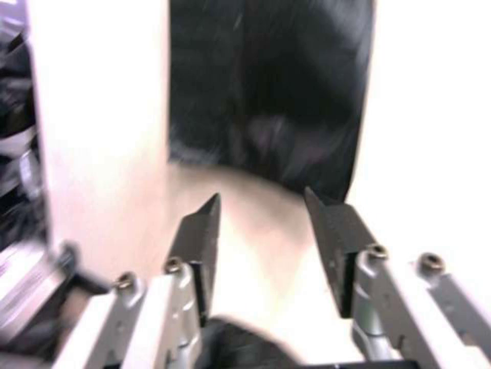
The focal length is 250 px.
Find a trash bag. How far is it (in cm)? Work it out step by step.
Position in the image: (268, 75)
Opposite edges: (170, 99), (364, 100)
Size in pixels = √((364 − 170)² + (100 − 99)²) = 194 px
Physical size ≈ 30.1 cm
Depth = focal length × physical size ÷ size in pixels = 250 × 30.1 ÷ 194 = 38.8 cm
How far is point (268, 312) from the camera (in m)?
0.53
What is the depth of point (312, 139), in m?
0.34
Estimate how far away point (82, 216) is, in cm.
65.1
